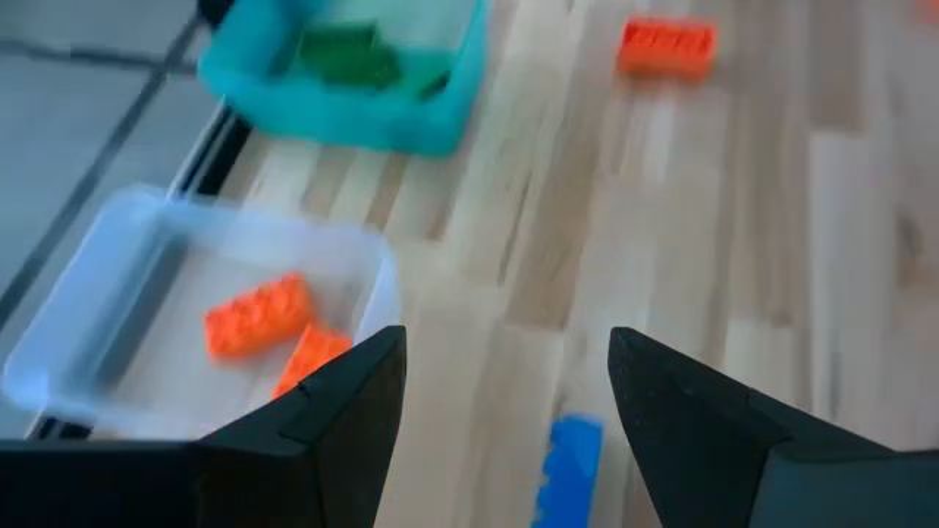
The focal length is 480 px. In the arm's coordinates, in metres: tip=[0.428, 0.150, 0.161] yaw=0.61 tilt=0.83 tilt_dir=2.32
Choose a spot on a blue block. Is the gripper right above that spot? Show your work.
Blue block: at (572, 461)
Spot straight below the gripper: (541, 443)
Gap right in the image ≈ 0.016 m
Gap up in the image ≈ -0.012 m
Image right, in the arm's axes = (cos(yaw), sin(yaw)) = (cos(0.61), sin(0.61)) = (0.820, 0.573)
Image up, in the arm's axes = (-sin(yaw), cos(yaw)) = (-0.573, 0.820)
Move = gap right × image right + gap up × image up = 0.016 × (0.820, 0.573) + (-0.012) × (-0.573, 0.820) = (0.020, -0.001) m
Target = tip + move = (0.428, 0.150) + (0.020, -0.001) = (0.448, 0.149) m
Length of the move = √(0.020² + (-0.001)²) = 0.02002 m
Lined up (within 0.02 m)? 0.02002 ≥ 0.02, so no
